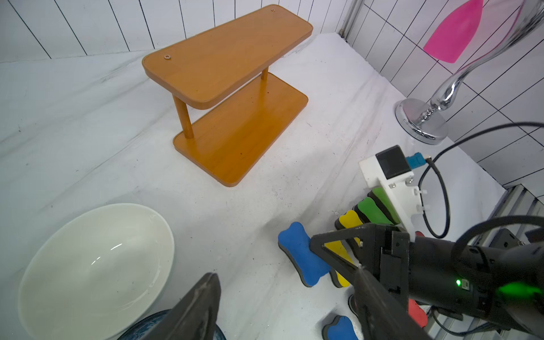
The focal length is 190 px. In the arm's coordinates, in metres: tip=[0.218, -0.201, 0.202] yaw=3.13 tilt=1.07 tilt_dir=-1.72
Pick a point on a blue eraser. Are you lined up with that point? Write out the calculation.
Blue eraser: at (293, 238)
Going straight down, the gripper lands at: (245, 294)
Error right in the image ≈ 0.047 m
Error up in the image ≈ 0.055 m
Image right, in the arm's axes = (cos(yaw), sin(yaw)) = (cos(3.13), sin(3.13)) = (-1.000, 0.012)
Image up, in the arm's axes = (-sin(yaw), cos(yaw)) = (-0.012, -1.000)
Move = error right × image right + error up × image up = 0.047 × (-1.000, 0.012) + 0.055 × (-0.012, -1.000) = (-0.048, -0.054) m
Goal = tip + move = (0.218, -0.201) + (-0.048, -0.054) = (0.170, -0.255) m
Length of the move = √((-0.048)² + (-0.054)²) = 0.072 m
Lined up (within 0.02 m)? 0.072 ≥ 0.02, so no
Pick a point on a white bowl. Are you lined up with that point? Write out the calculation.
White bowl: at (97, 273)
Going straight down, the gripper lands at: (245, 294)
Error right in the image ≈ -0.178 m
Error up in the image ≈ 0.020 m
Image right, in the arm's axes = (cos(yaw), sin(yaw)) = (cos(3.13), sin(3.13)) = (-1.000, 0.012)
Image up, in the arm's axes = (-sin(yaw), cos(yaw)) = (-0.012, -1.000)
Move = error right × image right + error up × image up = -0.178 × (-1.000, 0.012) + 0.020 × (-0.012, -1.000) = (0.178, -0.022) m
Goal = tip + move = (0.218, -0.201) + (0.178, -0.022) = (0.396, -0.223) m
Length of the move = √(0.178² + (-0.022)²) = 0.179 m
Lined up (within 0.02 m)? 0.179 ≥ 0.02, so no
